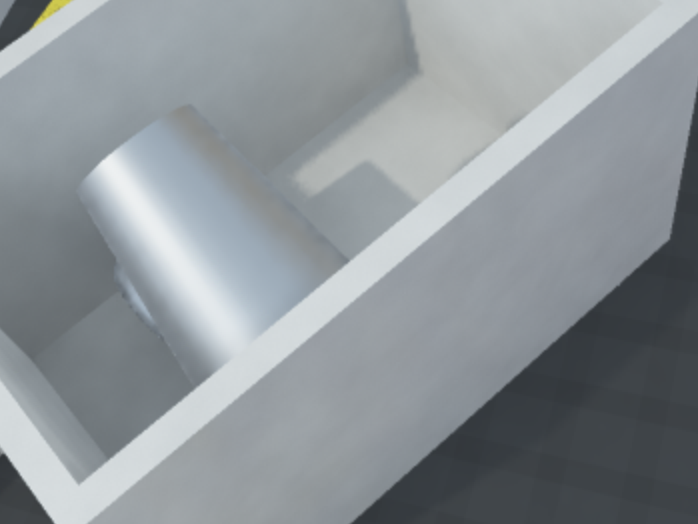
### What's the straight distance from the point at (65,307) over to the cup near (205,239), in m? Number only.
0.209

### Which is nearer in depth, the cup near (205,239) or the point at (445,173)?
cup near (205,239)

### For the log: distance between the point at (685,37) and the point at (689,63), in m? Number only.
0.020

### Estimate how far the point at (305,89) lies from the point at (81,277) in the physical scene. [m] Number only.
0.157

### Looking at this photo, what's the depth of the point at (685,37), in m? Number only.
0.400

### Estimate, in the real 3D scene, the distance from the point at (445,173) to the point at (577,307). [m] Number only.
0.115

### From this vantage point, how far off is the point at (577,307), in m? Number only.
0.512

